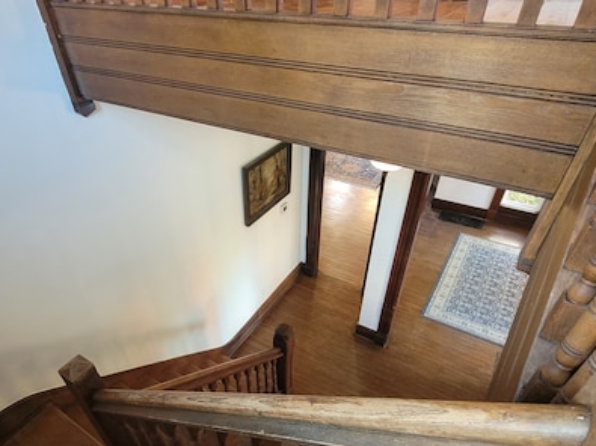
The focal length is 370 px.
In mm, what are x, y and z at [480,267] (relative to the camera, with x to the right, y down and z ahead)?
(2221, 589, 4701)

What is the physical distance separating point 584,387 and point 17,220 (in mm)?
1934

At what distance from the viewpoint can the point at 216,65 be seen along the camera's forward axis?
1.24 meters

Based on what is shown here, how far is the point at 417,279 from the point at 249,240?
2.21 meters

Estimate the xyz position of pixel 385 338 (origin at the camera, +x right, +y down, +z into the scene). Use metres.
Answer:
(0.85, 1.16, 3.62)

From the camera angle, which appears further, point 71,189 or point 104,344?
point 104,344

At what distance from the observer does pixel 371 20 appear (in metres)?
0.98

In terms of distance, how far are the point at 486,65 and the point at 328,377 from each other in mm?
3069

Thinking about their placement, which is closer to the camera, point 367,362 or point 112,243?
point 112,243

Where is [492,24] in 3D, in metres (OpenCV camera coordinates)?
(0.41, -0.42, 0.89)

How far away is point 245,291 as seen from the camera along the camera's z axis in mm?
3577

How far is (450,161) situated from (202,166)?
187 centimetres

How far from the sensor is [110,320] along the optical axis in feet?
6.92

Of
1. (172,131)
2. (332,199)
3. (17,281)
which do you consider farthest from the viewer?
(332,199)

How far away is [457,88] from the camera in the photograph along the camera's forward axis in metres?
0.96

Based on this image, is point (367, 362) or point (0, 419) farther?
point (367, 362)

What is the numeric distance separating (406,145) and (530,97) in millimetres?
283

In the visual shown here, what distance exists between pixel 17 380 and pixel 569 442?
86.6 inches

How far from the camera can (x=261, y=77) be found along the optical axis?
1.18 m

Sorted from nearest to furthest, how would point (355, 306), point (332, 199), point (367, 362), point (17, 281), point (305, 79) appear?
point (305, 79)
point (17, 281)
point (367, 362)
point (355, 306)
point (332, 199)

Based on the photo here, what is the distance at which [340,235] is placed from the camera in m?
5.18

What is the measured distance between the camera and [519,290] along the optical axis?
171 inches

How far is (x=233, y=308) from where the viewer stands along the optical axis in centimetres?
344
